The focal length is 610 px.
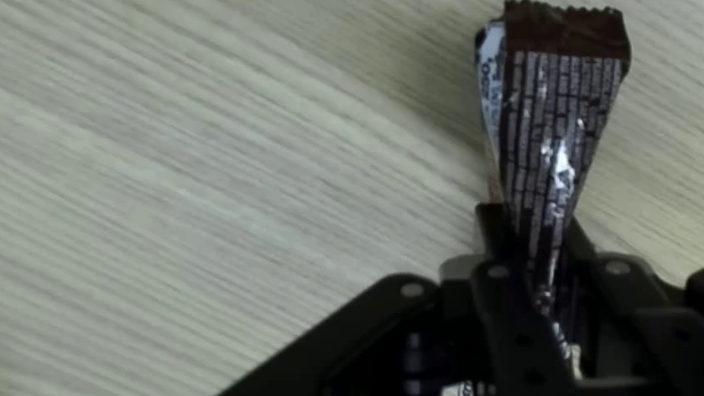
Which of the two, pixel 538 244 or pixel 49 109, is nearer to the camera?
pixel 538 244

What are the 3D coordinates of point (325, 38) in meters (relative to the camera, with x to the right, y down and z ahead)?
(-0.007, -0.045, 0.172)

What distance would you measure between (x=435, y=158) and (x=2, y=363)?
0.164 meters

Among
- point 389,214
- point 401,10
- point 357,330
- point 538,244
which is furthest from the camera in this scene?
point 389,214

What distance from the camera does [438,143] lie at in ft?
0.598

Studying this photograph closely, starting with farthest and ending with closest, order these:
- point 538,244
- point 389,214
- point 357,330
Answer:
point 389,214 → point 538,244 → point 357,330

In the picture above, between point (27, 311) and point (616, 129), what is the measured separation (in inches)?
7.81

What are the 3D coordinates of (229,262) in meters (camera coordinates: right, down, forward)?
(-0.039, 0.021, 0.204)

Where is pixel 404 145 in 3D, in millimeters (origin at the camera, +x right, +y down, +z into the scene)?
(16, -16, 183)

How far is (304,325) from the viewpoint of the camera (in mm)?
212

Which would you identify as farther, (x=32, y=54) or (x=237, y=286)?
(x=237, y=286)

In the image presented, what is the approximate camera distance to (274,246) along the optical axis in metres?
0.200

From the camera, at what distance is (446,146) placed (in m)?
0.183

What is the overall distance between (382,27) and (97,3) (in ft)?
0.255

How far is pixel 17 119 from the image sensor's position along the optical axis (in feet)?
0.618

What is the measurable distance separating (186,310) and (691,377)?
165 mm

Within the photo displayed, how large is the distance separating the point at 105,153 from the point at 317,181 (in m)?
0.063

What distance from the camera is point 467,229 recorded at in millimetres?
193

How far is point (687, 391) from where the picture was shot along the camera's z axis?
8.0 cm

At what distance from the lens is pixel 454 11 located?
167 millimetres

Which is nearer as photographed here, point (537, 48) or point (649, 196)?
point (537, 48)

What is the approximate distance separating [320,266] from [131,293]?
63 mm

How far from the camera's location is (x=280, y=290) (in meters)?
0.206
